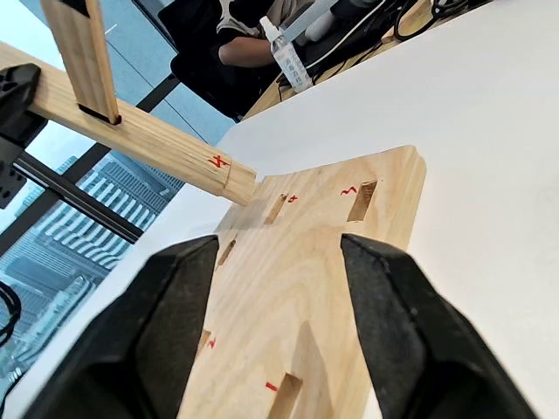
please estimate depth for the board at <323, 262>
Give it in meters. Estimated at 0.172 m.
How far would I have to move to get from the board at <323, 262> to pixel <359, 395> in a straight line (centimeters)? The distance is about 7.5 cm.
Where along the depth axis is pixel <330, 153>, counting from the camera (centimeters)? The camera is 30.3 cm from pixel <330, 153>.
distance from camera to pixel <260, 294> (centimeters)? About 18.9 cm.
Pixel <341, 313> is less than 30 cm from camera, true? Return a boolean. true
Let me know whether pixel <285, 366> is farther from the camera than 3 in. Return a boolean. true
